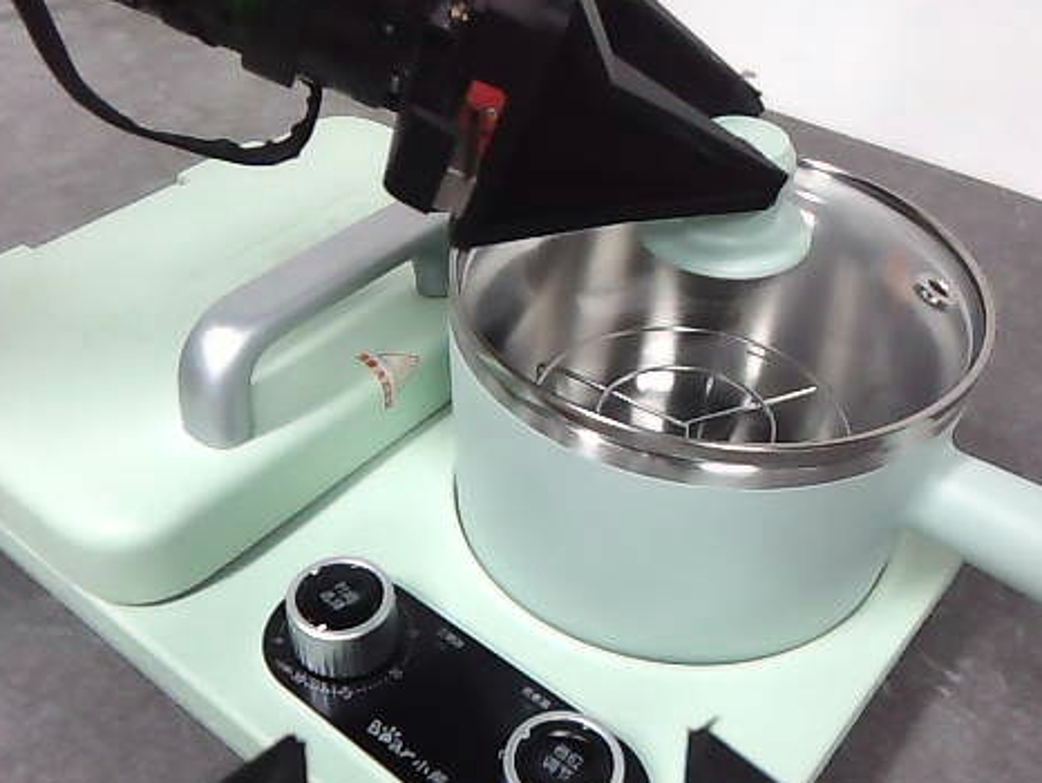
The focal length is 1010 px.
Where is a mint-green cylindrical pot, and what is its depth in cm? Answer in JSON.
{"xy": [696, 459], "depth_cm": 25.2}
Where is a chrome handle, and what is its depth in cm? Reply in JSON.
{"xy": [240, 327], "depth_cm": 31.1}
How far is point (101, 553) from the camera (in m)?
0.31
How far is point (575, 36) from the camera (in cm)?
23.9
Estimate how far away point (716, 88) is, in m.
0.30
